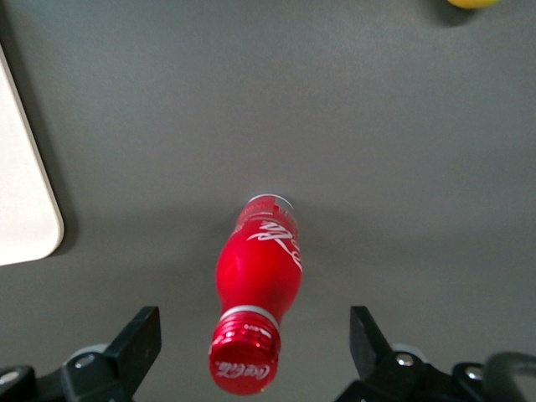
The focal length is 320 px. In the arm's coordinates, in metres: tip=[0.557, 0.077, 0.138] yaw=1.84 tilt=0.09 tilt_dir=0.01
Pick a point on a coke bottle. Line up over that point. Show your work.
Coke bottle: pixel (258, 268)
Where the gripper would land: (251, 312)
Error right in the picture ≈ 0.004 m
Error up in the picture ≈ 0.024 m
Picture right, in the arm's axes = (cos(yaw), sin(yaw)) = (cos(1.84), sin(1.84)) = (-0.266, 0.964)
Picture up, in the arm's axes = (-sin(yaw), cos(yaw)) = (-0.964, -0.266)
Move = error right × picture right + error up × picture up = 0.004 × (-0.266, 0.964) + 0.024 × (-0.964, -0.266) = (-0.024, -0.003) m
Goal = tip + move = (0.557, 0.077) + (-0.024, -0.003) = (0.533, 0.074) m
Length of the move = √((-0.024)² + (-0.003)²) = 0.024 m
Lined up to begin with (within 0.02 m)? 0.024 ≥ 0.02, so no
